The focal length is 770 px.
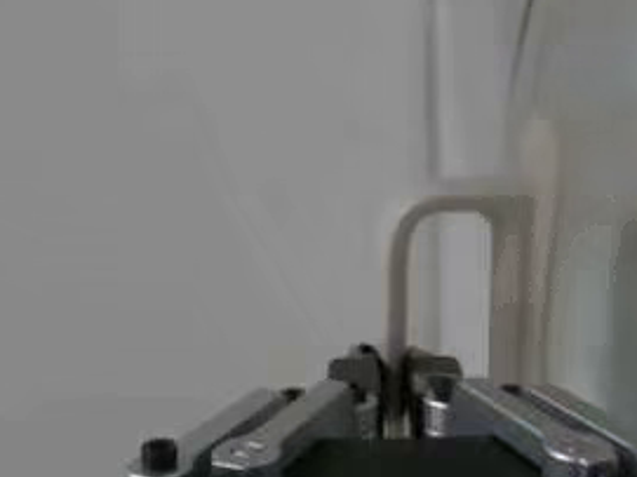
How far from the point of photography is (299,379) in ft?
1.970

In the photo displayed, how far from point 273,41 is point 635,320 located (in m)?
0.389

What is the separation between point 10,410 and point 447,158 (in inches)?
14.92

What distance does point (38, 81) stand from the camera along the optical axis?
56.0 centimetres

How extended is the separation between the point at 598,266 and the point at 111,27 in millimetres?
417

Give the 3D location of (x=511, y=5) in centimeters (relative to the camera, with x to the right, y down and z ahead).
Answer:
(8.7, -10.5, 33.9)

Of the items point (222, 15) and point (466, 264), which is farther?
point (222, 15)

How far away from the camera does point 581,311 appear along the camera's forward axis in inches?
10.67

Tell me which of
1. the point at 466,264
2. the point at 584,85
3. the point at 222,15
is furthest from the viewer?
the point at 222,15

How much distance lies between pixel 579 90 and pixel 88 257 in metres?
0.420

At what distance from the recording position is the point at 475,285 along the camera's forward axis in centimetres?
47.3

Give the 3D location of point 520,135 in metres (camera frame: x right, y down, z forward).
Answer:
(0.088, -0.045, 0.332)

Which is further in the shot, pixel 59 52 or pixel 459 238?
pixel 59 52

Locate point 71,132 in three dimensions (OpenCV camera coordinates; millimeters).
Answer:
(-180, -78, 567)

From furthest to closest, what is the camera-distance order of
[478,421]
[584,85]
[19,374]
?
[19,374], [584,85], [478,421]

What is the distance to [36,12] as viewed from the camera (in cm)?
55.1

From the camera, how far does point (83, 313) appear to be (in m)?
0.591

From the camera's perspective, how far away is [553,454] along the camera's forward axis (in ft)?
0.518

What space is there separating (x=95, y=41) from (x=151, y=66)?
0.044m

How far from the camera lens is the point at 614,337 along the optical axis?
9.92 inches

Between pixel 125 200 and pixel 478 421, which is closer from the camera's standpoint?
pixel 478 421

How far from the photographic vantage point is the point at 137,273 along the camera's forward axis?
585mm

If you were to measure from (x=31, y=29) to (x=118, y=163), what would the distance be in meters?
0.113
